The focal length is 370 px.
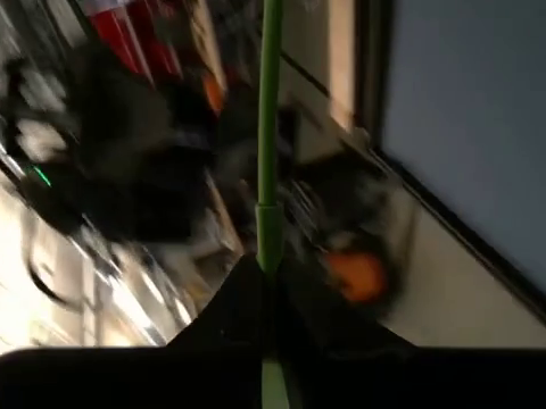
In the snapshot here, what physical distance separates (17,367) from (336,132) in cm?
303.8

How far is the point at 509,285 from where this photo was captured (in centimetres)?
49.6

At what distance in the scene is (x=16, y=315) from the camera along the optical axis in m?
3.368

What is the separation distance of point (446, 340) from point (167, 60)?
3.320m

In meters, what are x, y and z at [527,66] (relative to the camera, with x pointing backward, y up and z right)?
(-0.376, 0.134, 0.245)

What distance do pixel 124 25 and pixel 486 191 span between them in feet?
11.808

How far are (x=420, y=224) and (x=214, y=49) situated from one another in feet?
5.790

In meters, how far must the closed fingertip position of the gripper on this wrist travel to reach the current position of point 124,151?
0.156

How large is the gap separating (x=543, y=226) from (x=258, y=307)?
1.524 feet

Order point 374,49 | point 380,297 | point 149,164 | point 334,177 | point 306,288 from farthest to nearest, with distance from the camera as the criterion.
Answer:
point 380,297, point 334,177, point 374,49, point 149,164, point 306,288

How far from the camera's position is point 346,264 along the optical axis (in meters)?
2.943

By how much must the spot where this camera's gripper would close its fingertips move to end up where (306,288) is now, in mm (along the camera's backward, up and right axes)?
(28, 2, 7)

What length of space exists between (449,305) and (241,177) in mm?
2503

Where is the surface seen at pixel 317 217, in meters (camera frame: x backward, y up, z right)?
(-2.530, -0.089, 0.296)

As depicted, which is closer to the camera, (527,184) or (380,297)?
(527,184)

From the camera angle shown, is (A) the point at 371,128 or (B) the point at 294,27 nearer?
(A) the point at 371,128

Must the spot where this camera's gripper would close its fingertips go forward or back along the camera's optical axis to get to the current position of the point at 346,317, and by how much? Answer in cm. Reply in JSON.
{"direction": "back", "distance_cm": 4.2}

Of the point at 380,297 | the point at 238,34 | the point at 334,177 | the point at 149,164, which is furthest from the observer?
the point at 238,34

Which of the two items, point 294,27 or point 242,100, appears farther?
point 294,27

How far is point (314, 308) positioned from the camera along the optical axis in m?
0.073

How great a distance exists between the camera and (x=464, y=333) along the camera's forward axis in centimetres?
233.3

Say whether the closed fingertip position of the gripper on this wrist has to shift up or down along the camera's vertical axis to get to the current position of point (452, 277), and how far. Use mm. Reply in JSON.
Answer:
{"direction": "down", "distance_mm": 409}

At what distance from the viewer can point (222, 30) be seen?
10.771 feet

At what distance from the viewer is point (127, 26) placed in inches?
128.59

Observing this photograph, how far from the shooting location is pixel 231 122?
0.236 meters

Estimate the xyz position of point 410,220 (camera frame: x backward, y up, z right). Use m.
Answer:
(-2.439, -0.106, 0.871)

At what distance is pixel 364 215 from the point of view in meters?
2.714
